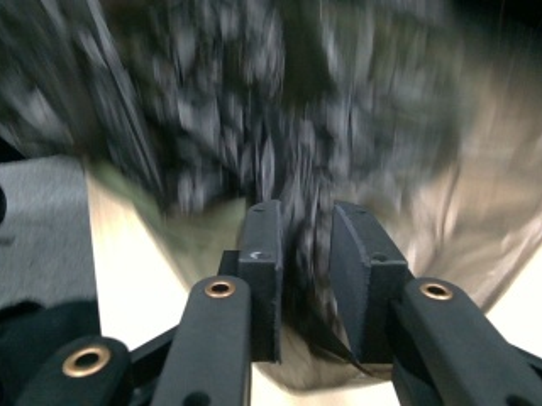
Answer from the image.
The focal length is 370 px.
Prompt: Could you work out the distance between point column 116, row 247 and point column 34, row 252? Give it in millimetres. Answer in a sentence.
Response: The Euclidean distance from point column 116, row 247 to point column 34, row 252 measures 1055 millimeters.

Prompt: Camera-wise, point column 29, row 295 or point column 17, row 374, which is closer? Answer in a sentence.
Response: Of point column 17, row 374 and point column 29, row 295, the one nearer the lens is point column 17, row 374.

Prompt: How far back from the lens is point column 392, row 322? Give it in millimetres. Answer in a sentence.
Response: Point column 392, row 322 sits 72 millimeters from the camera.

